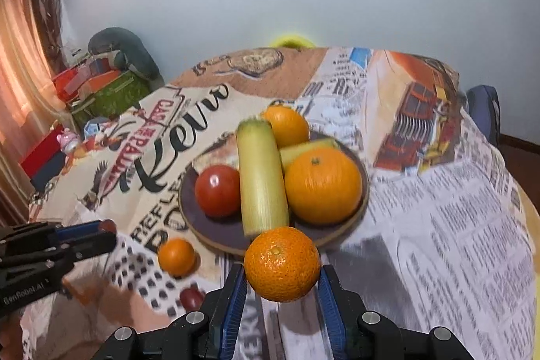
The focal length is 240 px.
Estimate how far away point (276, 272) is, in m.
0.100
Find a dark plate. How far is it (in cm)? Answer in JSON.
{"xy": [225, 235], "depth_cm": 20.6}
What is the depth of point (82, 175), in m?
0.310
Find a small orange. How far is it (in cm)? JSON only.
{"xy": [177, 255], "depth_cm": 18.6}
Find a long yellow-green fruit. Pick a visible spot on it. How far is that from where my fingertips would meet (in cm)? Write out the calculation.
Where the fingertips would meet: at (281, 280), depth ~ 12.9 cm
Long yellow-green fruit: at (264, 200), depth ~ 18.2 cm
Ahead = object depth - fingertip depth = 18.2 - 12.9 = 5.3 cm
Right of the fingertips ~ -1.3 cm
Down from the fingertips ~ -4.6 cm
Total distance = sqrt(ahead**2 + right**2 + down**2) = sqrt(5.3**2 + (-1.3)**2 + (-4.6)**2) = 7.1 cm
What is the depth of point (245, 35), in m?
1.055
